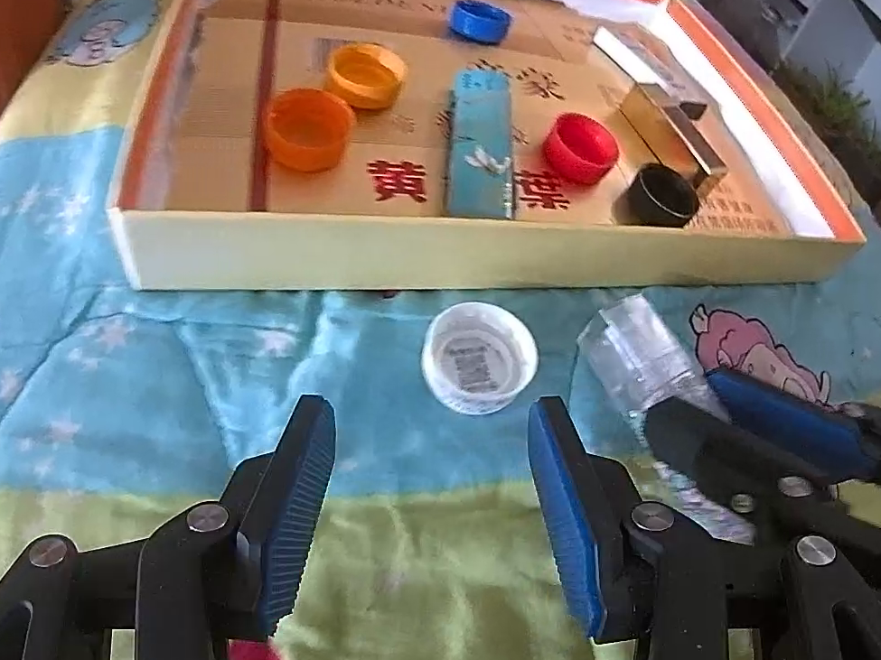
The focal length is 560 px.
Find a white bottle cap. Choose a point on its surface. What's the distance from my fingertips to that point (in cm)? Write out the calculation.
Where the fingertips would meet: pixel (434, 410), depth ≈ 13.1 cm
White bottle cap: pixel (479, 357), depth ≈ 15.1 cm
Forward = object depth - fingertip depth = 15.1 - 13.1 = 2.0 cm
Right of the fingertips ≈ 1.2 cm
Down from the fingertips ≈ -1.0 cm
Total distance = sqrt(forward^2 + right^2 + down^2) = sqrt(2.0^2 + 1.2^2 + (-1.0)^2) = 2.5 cm
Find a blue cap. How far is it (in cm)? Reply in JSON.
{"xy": [479, 22], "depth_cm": 24.9}
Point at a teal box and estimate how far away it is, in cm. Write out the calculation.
Location: (479, 144)
Edge pixels: (448, 143), (512, 143)
Apparent span = 512 - 448 = 64 px
Physical span ≈ 2.3 cm
Depth = focal length * physical span / apparent span = 560 * 2.3 / 64 = 20.1 cm
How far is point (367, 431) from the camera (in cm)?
13.7
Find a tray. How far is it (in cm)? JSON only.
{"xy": [445, 252], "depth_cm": 15.3}
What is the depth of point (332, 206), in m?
0.18
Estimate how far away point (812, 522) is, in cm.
8.7
